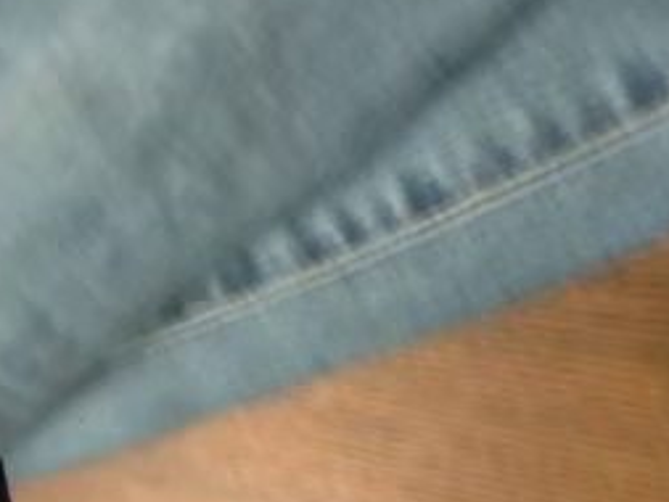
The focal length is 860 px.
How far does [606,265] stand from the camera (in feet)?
0.512

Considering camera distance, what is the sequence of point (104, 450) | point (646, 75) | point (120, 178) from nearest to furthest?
point (646, 75) < point (120, 178) < point (104, 450)

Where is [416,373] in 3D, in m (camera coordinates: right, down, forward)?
(0.017, 0.025, 0.177)

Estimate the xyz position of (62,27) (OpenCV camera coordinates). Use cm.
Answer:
(-6.0, -5.0, 19.1)

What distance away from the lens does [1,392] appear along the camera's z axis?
0.215 metres

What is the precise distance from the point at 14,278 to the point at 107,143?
0.136ft

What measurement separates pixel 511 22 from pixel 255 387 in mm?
97

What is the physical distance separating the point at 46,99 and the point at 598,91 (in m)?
0.121

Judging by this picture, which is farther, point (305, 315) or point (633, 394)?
point (305, 315)

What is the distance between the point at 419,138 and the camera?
160 millimetres

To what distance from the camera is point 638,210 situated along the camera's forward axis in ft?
0.487

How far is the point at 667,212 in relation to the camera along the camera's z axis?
5.82 inches

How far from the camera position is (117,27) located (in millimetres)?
183

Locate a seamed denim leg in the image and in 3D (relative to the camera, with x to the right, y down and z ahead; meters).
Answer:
[342,25], at (0.002, -0.043, 0.159)

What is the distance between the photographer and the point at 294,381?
0.190 m

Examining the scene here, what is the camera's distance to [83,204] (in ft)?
0.624

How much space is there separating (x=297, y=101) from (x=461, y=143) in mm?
33

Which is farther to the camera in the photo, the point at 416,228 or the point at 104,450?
the point at 104,450
